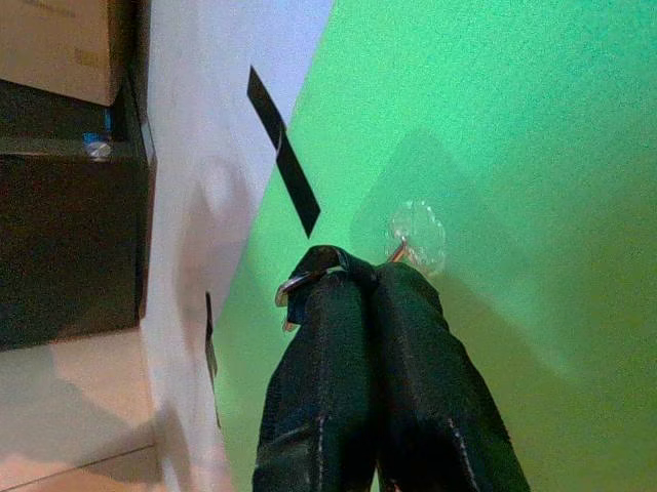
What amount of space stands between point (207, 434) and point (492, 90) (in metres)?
0.417

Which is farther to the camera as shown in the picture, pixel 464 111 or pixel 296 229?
pixel 296 229

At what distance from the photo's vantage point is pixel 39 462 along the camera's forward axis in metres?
0.741

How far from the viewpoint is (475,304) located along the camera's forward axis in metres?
0.111

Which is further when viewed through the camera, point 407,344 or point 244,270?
point 244,270

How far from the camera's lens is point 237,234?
28.7 cm

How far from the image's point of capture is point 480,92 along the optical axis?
0.103 metres

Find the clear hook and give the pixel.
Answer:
[417, 233]

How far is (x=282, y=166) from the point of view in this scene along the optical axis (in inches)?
8.43

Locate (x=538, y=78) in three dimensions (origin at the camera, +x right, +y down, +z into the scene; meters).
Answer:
(0.047, -0.036, 0.091)

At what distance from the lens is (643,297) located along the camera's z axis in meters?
0.079

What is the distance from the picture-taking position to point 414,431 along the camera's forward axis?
5.8 cm

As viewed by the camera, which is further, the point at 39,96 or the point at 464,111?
the point at 39,96

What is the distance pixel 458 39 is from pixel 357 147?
5.3 cm

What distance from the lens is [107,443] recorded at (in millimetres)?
782

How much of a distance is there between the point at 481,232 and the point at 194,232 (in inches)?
12.93

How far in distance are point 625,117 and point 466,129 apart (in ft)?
0.121

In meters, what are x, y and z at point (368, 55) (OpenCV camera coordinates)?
(0.014, -0.064, 0.142)

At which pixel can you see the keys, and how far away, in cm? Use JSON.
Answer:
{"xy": [294, 285], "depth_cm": 10.4}
